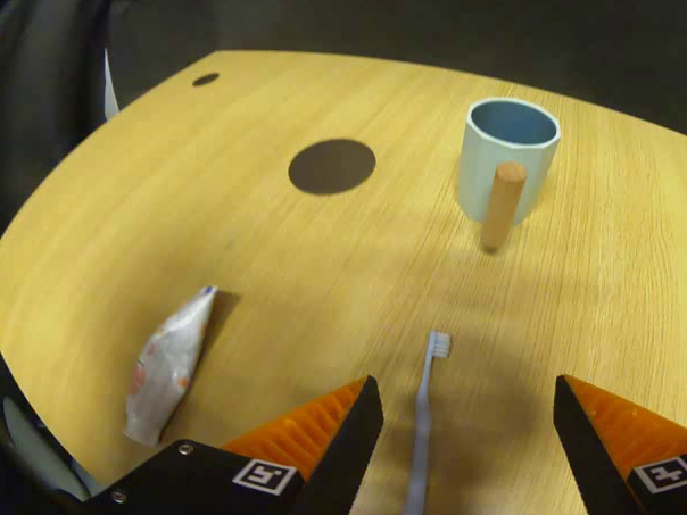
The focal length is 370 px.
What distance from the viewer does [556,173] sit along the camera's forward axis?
301mm

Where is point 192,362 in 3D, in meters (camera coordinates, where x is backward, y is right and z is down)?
(-0.243, -0.116, 0.085)

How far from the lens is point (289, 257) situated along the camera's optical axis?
0.293 metres

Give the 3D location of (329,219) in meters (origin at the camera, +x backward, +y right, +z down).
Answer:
(-0.312, -0.013, -0.036)

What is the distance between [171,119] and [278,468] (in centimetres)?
57.1

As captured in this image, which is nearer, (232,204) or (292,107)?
(232,204)

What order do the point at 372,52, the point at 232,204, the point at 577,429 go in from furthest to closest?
the point at 372,52, the point at 232,204, the point at 577,429

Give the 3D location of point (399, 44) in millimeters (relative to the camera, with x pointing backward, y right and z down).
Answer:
(-460, 60, -359)

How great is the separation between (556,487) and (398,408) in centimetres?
11.5

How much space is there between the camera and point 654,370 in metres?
0.172

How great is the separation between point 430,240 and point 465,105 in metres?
0.241

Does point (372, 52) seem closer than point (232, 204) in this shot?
No

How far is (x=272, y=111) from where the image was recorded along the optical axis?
1.465 ft

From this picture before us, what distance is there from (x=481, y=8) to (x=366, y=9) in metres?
0.172

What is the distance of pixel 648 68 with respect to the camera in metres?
0.281

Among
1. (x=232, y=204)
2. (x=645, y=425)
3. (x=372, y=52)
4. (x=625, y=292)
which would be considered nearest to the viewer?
(x=645, y=425)

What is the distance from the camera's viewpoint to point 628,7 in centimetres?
22.7

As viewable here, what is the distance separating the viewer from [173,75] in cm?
62.0

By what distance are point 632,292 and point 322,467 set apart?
25.9 centimetres

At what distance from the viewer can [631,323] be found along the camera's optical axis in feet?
0.650

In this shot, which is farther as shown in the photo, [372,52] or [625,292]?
[372,52]

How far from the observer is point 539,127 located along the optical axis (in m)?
0.240

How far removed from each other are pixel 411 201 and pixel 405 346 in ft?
0.479
